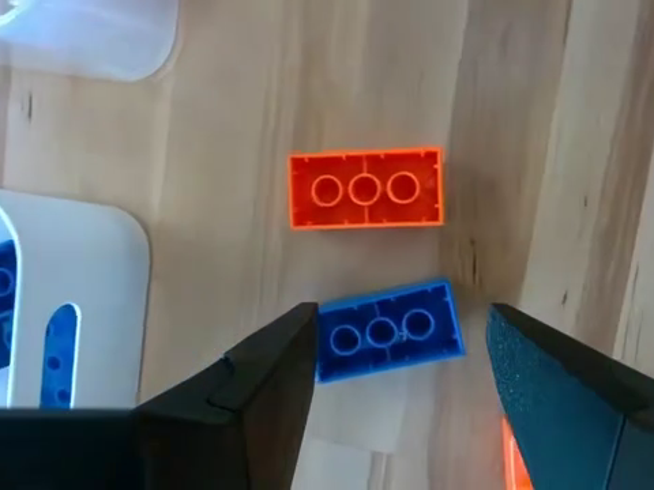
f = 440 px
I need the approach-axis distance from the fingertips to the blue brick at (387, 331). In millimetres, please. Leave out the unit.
70
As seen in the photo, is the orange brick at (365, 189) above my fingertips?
yes
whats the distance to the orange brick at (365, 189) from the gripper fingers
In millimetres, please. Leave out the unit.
89
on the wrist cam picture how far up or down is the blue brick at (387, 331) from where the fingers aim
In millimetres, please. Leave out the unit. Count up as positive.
-43
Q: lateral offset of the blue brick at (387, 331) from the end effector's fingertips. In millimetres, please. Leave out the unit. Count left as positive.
3
